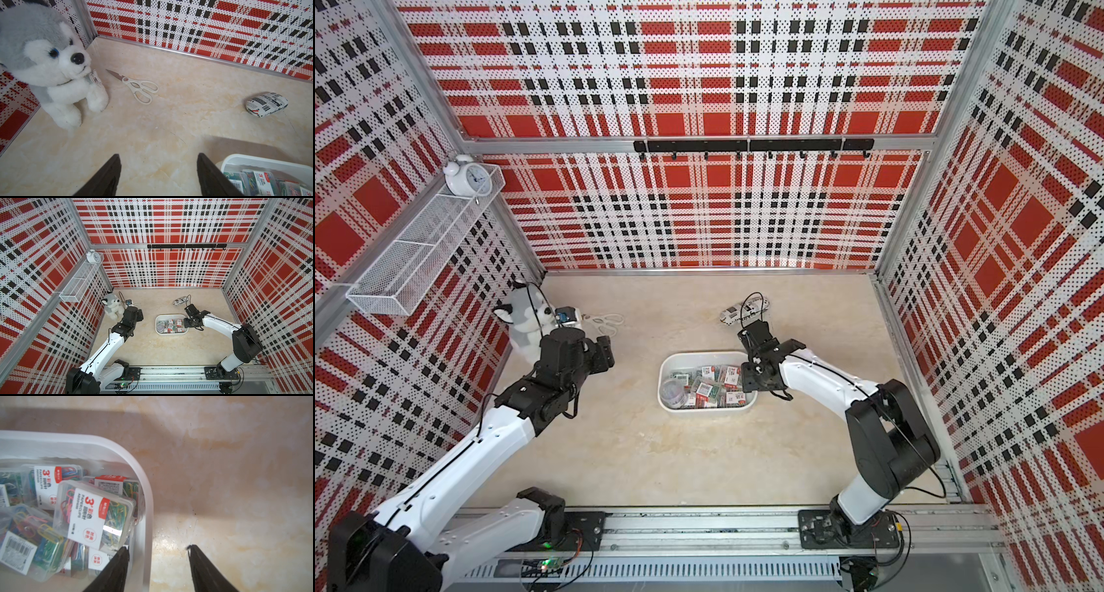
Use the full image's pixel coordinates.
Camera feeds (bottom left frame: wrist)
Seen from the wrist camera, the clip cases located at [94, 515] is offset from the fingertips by 5.8 centimeters to the left.
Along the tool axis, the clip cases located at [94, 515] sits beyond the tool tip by 1.8 centimeters.
